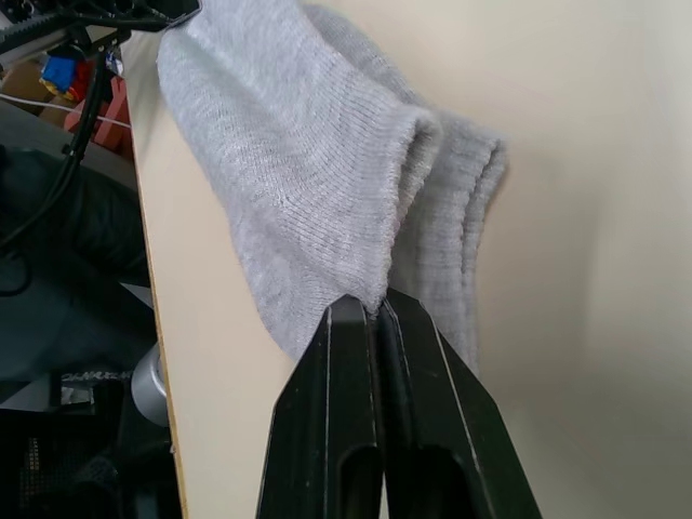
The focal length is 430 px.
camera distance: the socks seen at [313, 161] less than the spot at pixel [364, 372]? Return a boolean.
False
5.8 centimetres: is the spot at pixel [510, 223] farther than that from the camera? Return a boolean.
True
